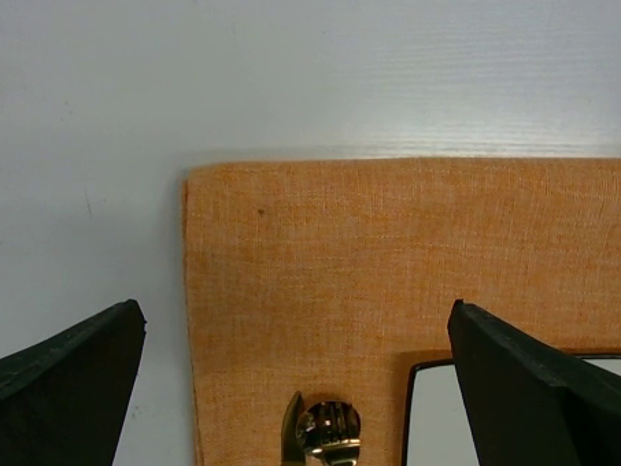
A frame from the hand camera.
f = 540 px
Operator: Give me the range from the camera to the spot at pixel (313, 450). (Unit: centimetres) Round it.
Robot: Around 33 cm
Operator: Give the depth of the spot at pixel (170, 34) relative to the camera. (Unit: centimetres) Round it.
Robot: Around 31 cm
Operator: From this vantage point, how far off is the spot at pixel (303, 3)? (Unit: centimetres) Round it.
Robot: Around 31 cm
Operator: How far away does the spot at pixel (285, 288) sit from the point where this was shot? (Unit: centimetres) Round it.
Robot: Around 30 cm
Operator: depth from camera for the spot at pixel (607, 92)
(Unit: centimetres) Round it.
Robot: Around 32 cm
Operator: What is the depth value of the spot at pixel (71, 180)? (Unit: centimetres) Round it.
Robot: Around 32 cm
